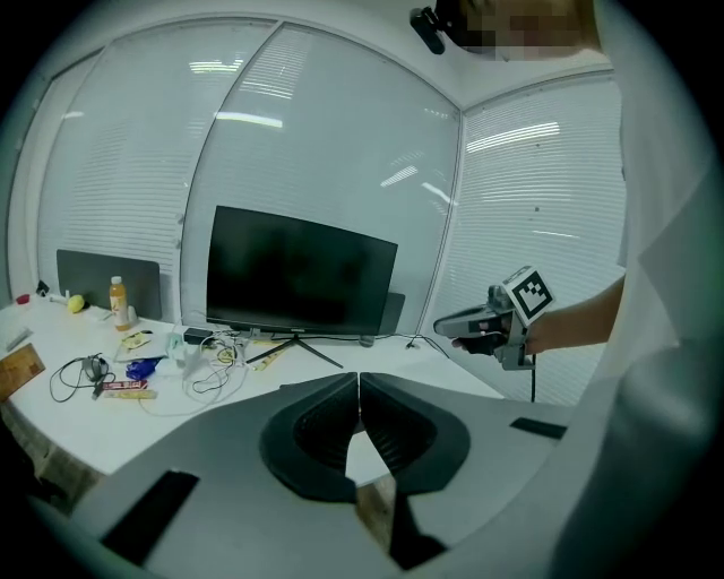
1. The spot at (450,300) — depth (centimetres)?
90.5 cm
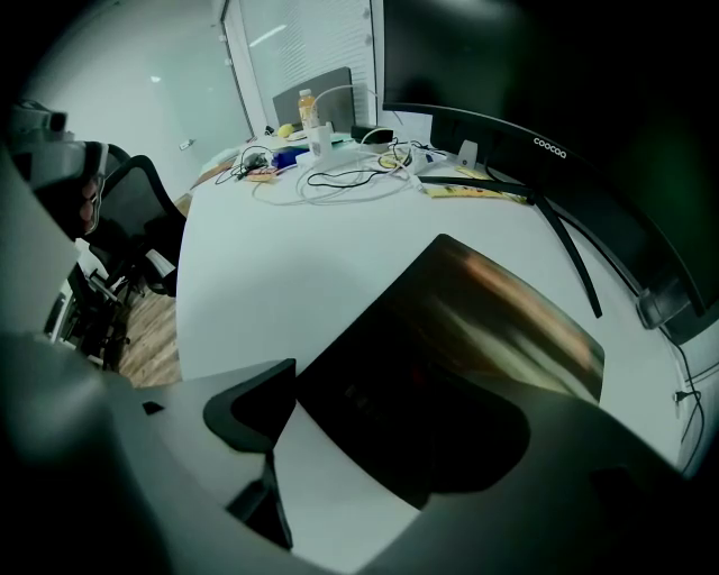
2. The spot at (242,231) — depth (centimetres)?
21.3 cm
